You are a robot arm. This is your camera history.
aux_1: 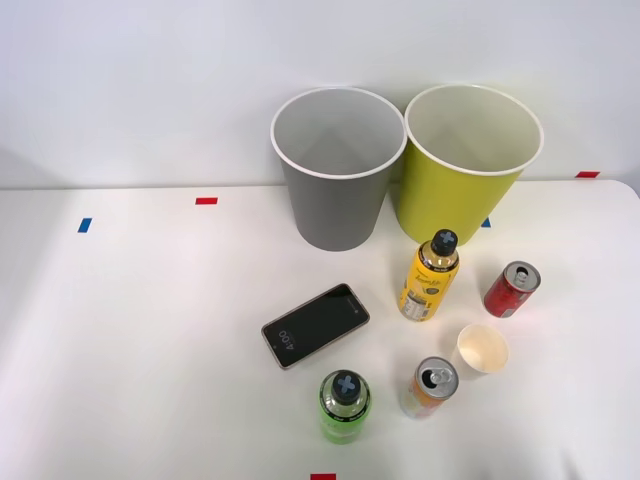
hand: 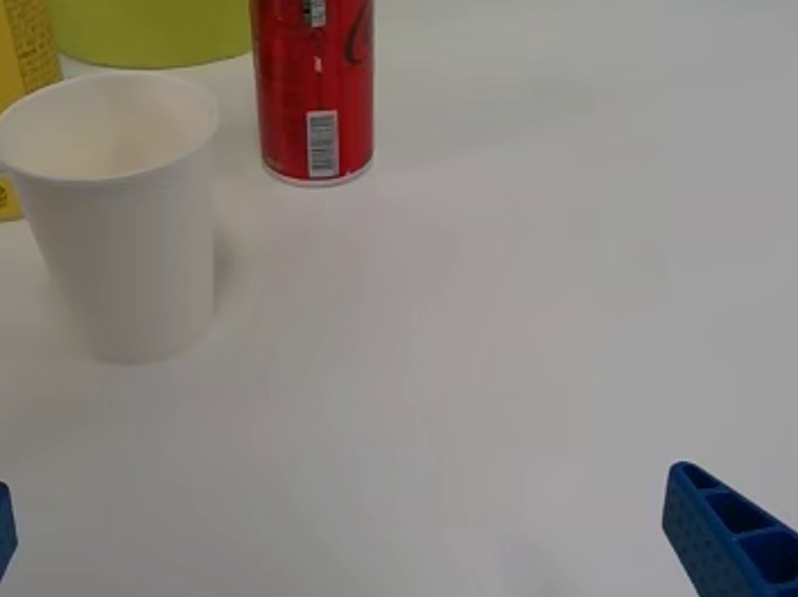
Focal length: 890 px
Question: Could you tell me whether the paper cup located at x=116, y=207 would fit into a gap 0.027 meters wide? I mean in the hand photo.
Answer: No

